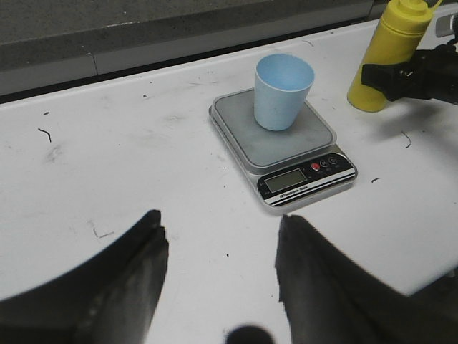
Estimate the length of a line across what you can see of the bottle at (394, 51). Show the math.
Actual size ≈ 6.0 cm
Edge pixels: (371, 39), (408, 59)
Apparent size = √((408 − 371)² + (59 − 39)²) = 42 px
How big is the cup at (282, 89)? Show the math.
Actual size ≈ 9.9 cm
Edge pixels: (279, 129), (286, 54)
Apparent size = √((286 − 279)² + (129 − 54)²) = 75 px
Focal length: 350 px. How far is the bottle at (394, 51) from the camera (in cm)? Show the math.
Distance = focal length × actual size ÷ apparent size = 350 × 6.0 ÷ 42 = 50.0 cm
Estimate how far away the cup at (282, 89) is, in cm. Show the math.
Distance = focal length × actual size ÷ apparent size = 350 × 9.9 ÷ 75 = 46.2 cm
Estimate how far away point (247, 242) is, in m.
0.42
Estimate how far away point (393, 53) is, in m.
0.51
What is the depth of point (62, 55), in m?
0.53
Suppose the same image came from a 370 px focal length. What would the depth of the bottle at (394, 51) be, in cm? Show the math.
Distance = focal length × actual size ÷ apparent size = 370 × 6.0 ÷ 42 = 52.9 cm
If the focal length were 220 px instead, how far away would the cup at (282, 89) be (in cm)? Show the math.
Distance = focal length × actual size ÷ apparent size = 220 × 9.9 ÷ 75 = 29.0 cm
